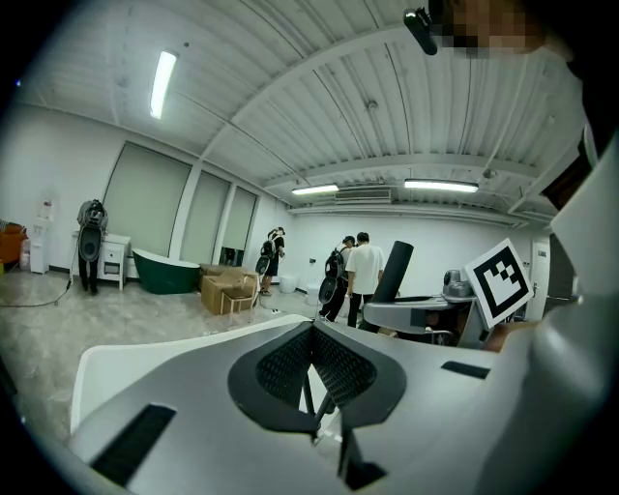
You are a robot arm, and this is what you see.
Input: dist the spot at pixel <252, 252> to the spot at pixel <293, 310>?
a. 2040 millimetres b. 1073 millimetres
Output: a.
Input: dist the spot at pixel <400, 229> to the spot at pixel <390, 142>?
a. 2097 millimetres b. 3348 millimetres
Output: a.
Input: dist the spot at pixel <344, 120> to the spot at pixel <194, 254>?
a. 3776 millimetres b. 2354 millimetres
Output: a.
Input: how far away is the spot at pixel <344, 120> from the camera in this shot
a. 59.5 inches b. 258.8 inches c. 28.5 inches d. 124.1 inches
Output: a.
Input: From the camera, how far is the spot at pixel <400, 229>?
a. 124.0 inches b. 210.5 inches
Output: a.
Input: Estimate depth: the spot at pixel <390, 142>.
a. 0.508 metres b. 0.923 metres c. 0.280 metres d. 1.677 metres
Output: d.
